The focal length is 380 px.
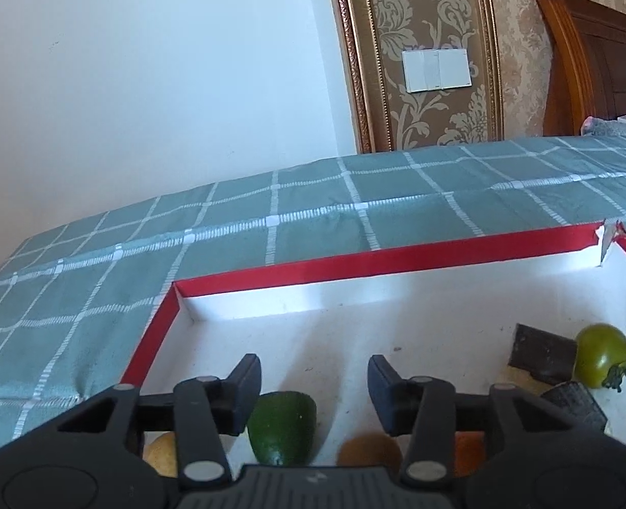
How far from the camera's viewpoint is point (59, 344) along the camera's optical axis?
0.853 feet

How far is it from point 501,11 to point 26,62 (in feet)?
3.606

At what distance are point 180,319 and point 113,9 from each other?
0.664 m

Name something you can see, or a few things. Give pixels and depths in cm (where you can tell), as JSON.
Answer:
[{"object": "brown kiwi", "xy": [370, 450]}, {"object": "green avocado", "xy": [282, 427], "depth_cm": 14.3}, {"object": "red tray", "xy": [306, 270], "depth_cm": 24.1}]

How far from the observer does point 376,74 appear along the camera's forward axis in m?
0.673

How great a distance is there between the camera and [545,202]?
33.0cm

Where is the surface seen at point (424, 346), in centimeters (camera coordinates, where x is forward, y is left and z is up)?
(20.1, -6.3, -5.1)

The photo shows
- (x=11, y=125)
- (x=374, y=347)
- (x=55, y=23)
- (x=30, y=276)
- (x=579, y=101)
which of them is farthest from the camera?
(x=579, y=101)

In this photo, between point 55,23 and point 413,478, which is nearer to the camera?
point 413,478

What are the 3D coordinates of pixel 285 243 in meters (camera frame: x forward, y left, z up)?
(0.341, 0.025, 0.010)

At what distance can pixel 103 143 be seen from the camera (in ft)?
2.126

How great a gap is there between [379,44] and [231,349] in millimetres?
656

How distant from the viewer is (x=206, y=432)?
7.1cm

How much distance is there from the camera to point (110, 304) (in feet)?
0.989

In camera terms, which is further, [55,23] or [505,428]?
[55,23]

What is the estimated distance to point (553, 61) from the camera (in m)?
0.801

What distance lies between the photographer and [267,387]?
0.195 metres

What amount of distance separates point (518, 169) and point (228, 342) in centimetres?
39.1
